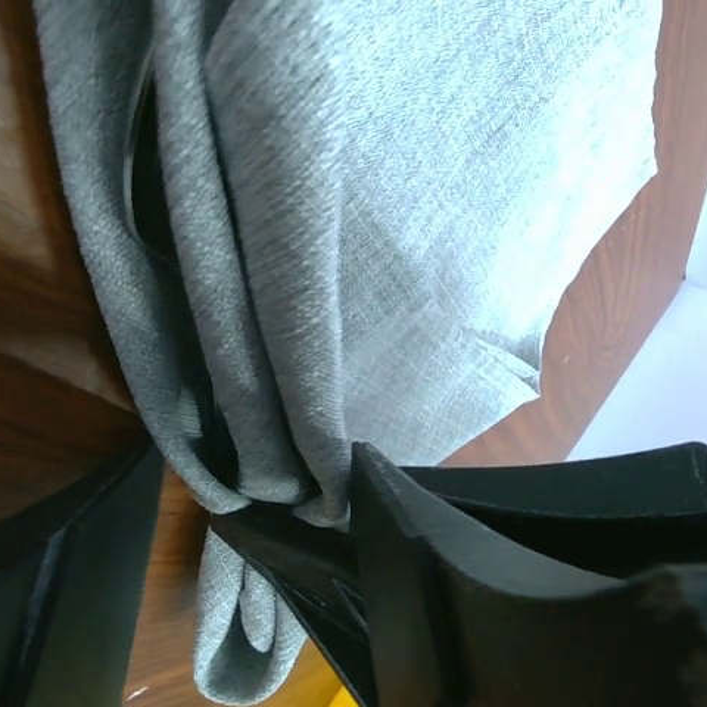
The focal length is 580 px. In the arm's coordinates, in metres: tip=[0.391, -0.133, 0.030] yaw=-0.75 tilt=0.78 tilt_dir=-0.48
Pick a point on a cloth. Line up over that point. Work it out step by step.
Cloth: pixel (398, 176)
Spot straight below the gripper: (253, 453)
Gap right in the picture ≈ 0.066 m
Gap up in the picture ≈ 0.053 m
Picture right, in the arm's axes = (cos(yaw), sin(yaw)) = (cos(-0.75), sin(-0.75)) = (0.732, -0.682)
Picture up, in the arm's axes = (-sin(yaw), cos(yaw)) = (0.682, 0.732)
Move = gap right · picture right + gap up · picture up = 0.066 · (0.732, -0.682) + 0.053 · (0.682, 0.732) = (0.084, -0.006) m
Goal = tip + move = (0.391, -0.133) + (0.084, -0.006) = (0.475, -0.139) m
Distance to move = √(0.084² + (-0.006)²) = 0.084 m
Lined up before the move (within 0.02 m)? 0.084 ≥ 0.02, so no
